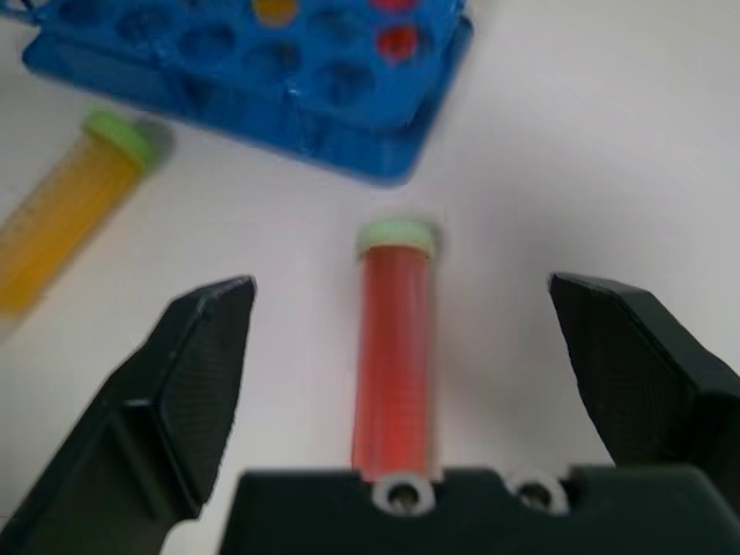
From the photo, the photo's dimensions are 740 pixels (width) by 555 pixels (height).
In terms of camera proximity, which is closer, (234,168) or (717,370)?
(717,370)

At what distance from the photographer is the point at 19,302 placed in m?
0.20

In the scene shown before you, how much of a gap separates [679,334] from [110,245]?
22.5 centimetres

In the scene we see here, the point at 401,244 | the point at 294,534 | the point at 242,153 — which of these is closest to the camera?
the point at 294,534

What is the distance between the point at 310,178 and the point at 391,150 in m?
0.04

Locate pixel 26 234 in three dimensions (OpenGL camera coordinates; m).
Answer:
(-0.152, 0.018, -0.203)

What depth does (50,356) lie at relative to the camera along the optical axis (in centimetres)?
19.7

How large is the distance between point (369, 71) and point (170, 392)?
0.18 m

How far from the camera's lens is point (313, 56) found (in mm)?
211

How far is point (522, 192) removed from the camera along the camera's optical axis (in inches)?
9.03

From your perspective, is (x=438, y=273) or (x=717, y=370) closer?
(x=717, y=370)

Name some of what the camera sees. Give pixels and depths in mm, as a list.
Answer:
- yellow tube (64, 220): 210 mm
- rack (311, 88): 207 mm
- red tube (393, 341): 178 mm

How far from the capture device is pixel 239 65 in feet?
0.69

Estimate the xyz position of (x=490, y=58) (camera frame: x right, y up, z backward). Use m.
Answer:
(0.073, 0.126, -0.265)

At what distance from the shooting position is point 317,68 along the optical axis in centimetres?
20.9

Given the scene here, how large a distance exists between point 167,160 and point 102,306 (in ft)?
0.27

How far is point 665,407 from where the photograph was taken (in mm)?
65

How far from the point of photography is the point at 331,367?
0.20 meters
